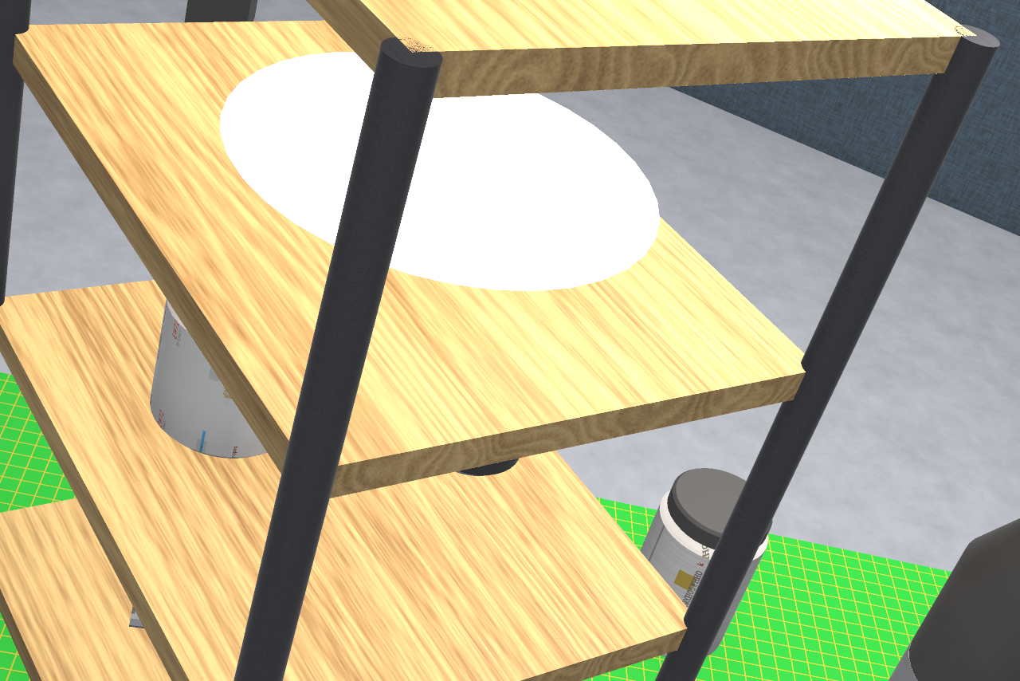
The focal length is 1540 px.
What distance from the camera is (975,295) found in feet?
10.097

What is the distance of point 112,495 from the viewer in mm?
798

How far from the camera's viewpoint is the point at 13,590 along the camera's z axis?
96.1cm

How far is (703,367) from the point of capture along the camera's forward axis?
71.2 cm

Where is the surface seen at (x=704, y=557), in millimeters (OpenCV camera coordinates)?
(130, 145, 1028)

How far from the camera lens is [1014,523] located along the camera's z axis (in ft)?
2.848

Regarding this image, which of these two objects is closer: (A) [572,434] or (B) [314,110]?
(A) [572,434]

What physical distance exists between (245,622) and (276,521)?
0.595ft

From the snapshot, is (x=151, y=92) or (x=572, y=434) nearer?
(x=572, y=434)

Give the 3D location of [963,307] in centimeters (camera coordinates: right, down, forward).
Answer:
(89.4, -6.5, 302.3)

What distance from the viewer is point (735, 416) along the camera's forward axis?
8.238ft

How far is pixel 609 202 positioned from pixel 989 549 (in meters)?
0.300

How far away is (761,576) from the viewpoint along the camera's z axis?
1.187 m

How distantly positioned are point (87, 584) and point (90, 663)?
0.218 ft

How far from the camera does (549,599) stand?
82.0cm

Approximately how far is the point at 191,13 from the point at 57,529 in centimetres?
220.8

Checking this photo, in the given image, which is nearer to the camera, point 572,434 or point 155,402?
point 572,434
